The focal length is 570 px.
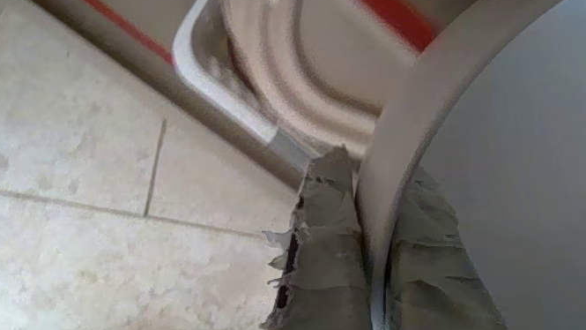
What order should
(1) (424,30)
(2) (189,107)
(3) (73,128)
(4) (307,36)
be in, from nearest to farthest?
(1) (424,30) < (4) (307,36) < (2) (189,107) < (3) (73,128)

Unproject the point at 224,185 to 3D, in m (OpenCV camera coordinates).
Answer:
(-0.079, 0.025, 0.667)

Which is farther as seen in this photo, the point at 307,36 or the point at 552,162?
the point at 307,36

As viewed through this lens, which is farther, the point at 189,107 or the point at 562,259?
the point at 189,107

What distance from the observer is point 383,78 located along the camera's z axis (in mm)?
267

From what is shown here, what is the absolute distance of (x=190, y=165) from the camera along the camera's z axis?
2.149ft

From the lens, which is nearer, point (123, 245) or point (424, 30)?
point (424, 30)

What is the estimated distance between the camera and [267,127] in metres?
0.38

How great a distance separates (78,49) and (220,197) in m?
0.23

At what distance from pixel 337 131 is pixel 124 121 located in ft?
1.36

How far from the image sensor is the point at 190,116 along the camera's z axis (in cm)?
53.5

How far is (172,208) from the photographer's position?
0.66 metres

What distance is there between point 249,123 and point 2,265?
413mm

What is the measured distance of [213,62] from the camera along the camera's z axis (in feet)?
1.20

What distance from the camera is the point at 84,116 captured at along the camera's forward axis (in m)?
0.62

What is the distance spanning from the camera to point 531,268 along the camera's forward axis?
0.498 ft

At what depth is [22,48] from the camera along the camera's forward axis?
60.0 centimetres

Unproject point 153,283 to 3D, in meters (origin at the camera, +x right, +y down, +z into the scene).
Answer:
(-0.163, 0.140, 0.673)

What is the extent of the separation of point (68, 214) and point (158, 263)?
4.42 inches

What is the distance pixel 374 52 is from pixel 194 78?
141 mm

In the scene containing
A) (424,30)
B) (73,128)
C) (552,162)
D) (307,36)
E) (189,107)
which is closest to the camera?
(552,162)

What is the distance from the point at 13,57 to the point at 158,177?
18.7cm

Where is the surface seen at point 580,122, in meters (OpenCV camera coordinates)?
(0.072, -0.011, 0.141)
